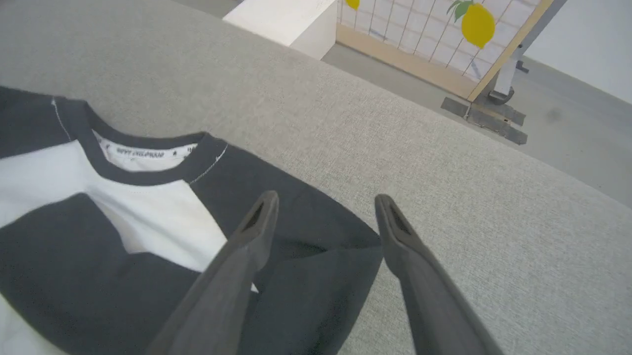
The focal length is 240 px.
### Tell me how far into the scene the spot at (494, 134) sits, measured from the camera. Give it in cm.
66.7 centimeters.

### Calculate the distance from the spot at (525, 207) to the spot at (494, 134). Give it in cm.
56.7 centimeters.

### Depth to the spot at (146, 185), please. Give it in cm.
20.2 centimeters.

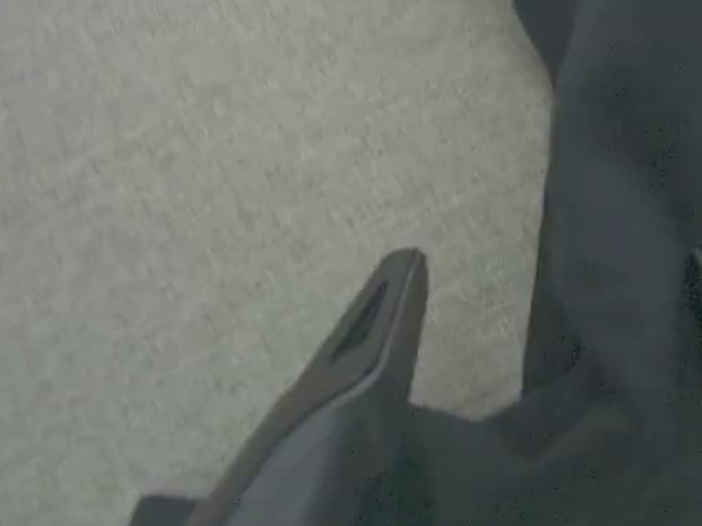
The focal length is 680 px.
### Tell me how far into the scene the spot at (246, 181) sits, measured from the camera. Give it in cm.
17.3 centimeters.

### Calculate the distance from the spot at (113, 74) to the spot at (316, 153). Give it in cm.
6.7 centimeters.

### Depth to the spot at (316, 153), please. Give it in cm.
17.0 centimeters.

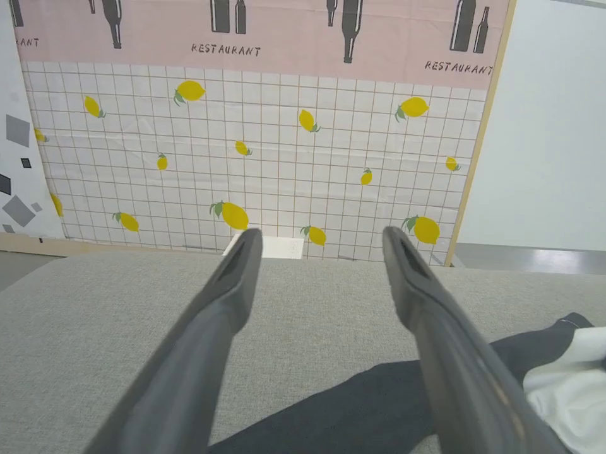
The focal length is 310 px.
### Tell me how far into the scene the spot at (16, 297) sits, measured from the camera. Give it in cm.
36.6 centimeters.

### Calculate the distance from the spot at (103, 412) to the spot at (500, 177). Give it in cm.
119.1 centimeters.

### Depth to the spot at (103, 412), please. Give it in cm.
23.2 centimeters.

